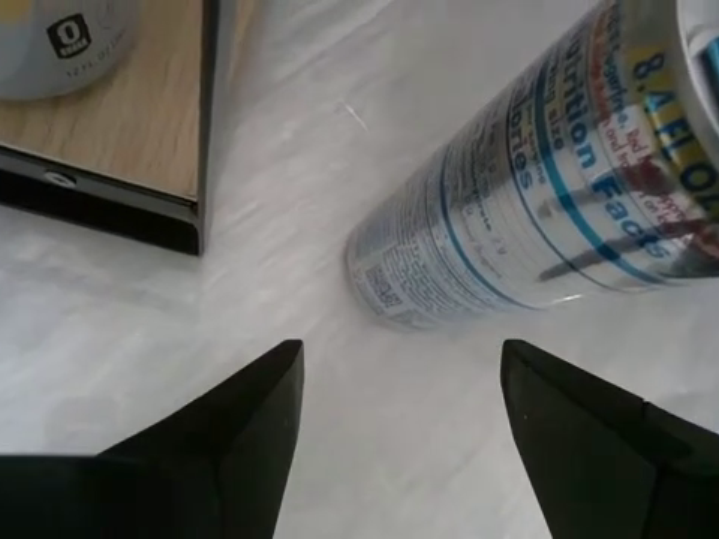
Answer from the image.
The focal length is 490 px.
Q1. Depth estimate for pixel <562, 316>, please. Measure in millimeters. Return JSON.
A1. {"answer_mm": 213}

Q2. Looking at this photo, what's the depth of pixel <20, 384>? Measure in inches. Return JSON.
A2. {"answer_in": 5.7}

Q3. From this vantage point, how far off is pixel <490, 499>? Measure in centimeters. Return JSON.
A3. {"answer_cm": 18.4}

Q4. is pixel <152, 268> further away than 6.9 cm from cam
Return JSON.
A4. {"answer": true}

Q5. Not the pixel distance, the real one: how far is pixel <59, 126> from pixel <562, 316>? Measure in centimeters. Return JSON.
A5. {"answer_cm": 19.7}

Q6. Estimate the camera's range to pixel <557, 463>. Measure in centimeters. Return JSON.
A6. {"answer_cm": 8.1}

